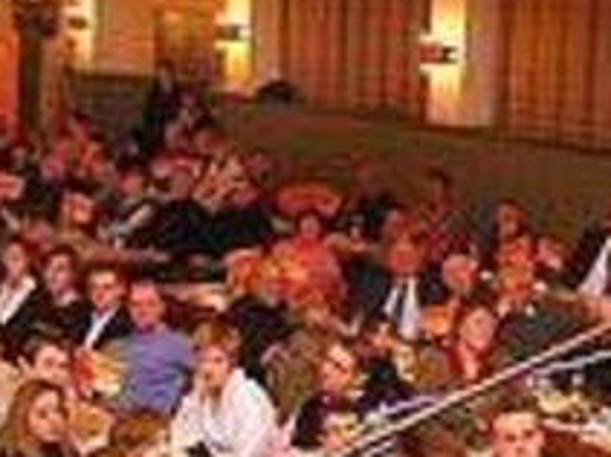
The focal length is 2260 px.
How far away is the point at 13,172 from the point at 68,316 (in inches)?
273

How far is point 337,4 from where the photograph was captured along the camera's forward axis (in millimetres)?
21231

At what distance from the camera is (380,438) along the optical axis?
3.31m

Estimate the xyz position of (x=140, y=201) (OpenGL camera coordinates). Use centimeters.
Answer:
(-120, 20, -1651)

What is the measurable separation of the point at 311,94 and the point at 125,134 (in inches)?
121

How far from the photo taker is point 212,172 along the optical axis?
1660 centimetres

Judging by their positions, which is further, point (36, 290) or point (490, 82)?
point (490, 82)

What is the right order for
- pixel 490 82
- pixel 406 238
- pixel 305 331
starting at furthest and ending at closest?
pixel 490 82 > pixel 406 238 > pixel 305 331

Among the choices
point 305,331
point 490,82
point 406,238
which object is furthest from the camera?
point 490,82

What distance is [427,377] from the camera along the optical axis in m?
9.99

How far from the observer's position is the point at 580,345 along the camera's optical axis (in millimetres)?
3047

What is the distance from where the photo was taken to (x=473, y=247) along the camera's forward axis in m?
15.6

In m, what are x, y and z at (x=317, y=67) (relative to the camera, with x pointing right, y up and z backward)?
(0.11, 1.53, -21.62)

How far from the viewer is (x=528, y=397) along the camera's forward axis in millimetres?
9193

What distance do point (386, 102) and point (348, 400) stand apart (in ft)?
37.0

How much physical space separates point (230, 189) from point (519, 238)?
288 centimetres

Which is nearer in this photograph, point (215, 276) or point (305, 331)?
point (305, 331)

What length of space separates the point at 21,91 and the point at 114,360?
57.2 ft

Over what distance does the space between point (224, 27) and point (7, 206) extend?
289 inches

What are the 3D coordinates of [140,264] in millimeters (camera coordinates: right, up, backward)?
(-1029, -227, -14200)

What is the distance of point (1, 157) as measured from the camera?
19.1 meters

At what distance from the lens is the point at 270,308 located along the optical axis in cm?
1148
